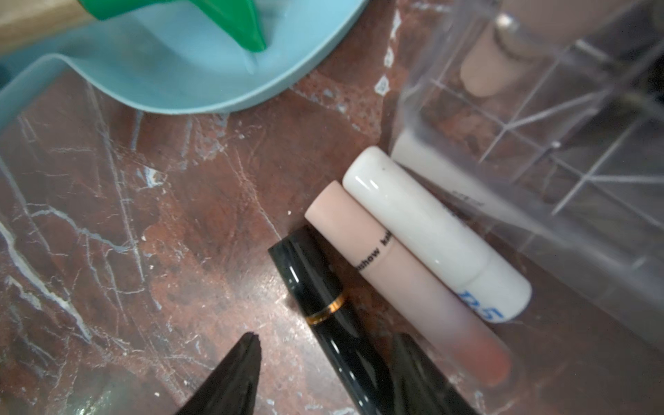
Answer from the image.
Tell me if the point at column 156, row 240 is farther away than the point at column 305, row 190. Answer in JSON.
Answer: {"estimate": true}
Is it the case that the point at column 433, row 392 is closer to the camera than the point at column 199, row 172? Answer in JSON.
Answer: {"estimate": true}
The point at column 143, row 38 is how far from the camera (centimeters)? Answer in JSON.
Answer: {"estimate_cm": 10.8}
